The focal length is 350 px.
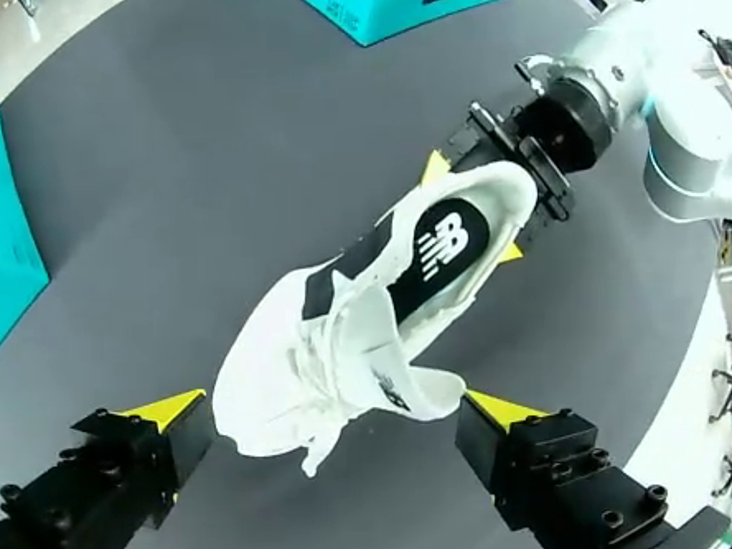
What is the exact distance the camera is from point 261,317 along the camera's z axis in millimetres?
247

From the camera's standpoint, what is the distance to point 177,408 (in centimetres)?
8.3

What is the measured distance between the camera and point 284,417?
215 millimetres

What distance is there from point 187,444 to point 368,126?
316mm

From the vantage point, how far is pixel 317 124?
0.314 metres

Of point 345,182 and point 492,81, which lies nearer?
point 345,182

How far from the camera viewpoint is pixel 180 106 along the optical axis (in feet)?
0.949

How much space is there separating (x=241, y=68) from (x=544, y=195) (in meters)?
0.327

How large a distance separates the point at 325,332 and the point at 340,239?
0.116 m

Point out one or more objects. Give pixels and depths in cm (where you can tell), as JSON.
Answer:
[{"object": "insole", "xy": [445, 244], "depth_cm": 28.0}, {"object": "laces", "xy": [305, 381]}]

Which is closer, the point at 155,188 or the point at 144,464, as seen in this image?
the point at 144,464

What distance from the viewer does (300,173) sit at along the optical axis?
1.000 ft

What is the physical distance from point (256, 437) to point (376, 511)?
0.517 feet

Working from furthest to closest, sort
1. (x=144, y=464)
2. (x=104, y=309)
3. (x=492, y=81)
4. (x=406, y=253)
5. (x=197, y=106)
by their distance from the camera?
(x=492, y=81) → (x=197, y=106) → (x=104, y=309) → (x=406, y=253) → (x=144, y=464)

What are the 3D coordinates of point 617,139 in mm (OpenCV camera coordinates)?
(397, -203, 408)

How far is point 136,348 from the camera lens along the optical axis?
257mm

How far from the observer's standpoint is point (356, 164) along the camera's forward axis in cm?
31.6

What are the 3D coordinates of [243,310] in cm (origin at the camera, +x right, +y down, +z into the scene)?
(-10.3, 3.1, 28.1)
